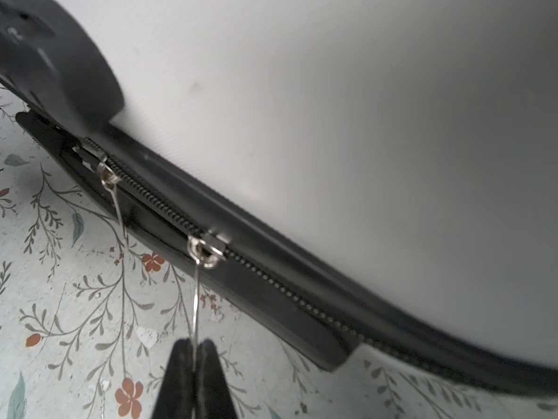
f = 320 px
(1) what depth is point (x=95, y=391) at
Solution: Around 17 centimetres.
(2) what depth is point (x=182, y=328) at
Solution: Around 19 centimetres.
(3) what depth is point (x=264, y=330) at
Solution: Around 19 centimetres.
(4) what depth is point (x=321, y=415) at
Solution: Around 17 centimetres.
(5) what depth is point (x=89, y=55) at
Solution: Around 6 centimetres.
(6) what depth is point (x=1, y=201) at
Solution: Around 22 centimetres.
